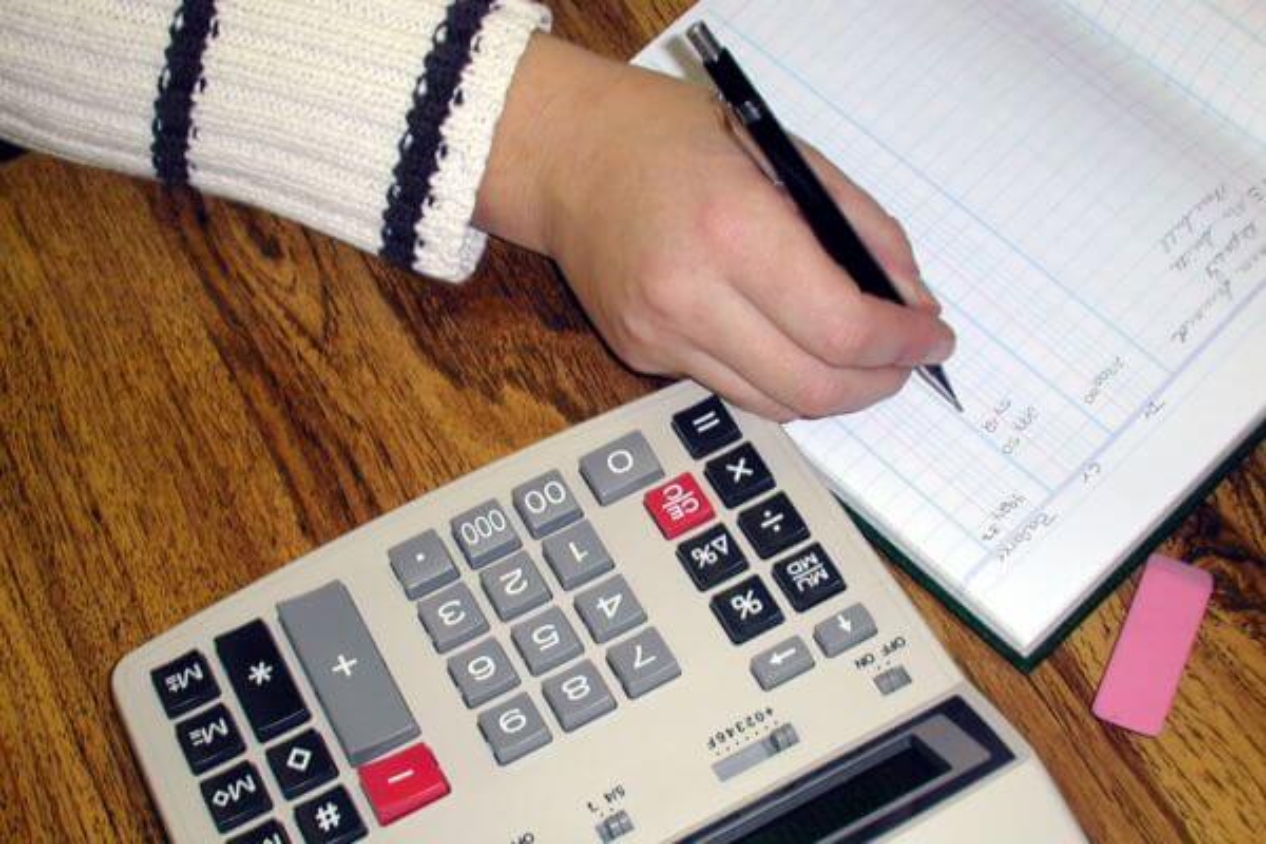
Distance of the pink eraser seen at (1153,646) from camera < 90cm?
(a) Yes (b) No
a
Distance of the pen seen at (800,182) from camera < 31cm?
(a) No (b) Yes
a
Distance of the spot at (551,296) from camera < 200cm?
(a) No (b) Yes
b
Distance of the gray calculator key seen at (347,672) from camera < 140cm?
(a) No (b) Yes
b
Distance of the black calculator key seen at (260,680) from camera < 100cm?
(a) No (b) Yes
b
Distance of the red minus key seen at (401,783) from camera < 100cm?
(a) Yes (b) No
a
